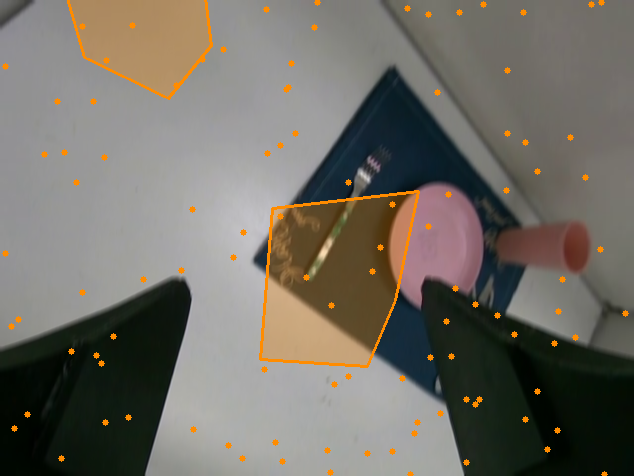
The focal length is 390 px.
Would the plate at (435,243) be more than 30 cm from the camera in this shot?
yes

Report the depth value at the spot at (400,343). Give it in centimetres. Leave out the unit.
60.1

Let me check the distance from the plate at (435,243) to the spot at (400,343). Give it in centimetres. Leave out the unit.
17.0

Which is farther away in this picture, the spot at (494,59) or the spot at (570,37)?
spot at (494,59)

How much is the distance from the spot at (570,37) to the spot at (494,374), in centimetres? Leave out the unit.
57.4

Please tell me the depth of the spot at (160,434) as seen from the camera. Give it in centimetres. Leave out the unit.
43.6

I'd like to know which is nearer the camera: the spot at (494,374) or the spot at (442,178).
spot at (494,374)

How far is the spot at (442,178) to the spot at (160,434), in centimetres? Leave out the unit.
54.1

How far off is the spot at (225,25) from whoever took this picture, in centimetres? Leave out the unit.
46.5

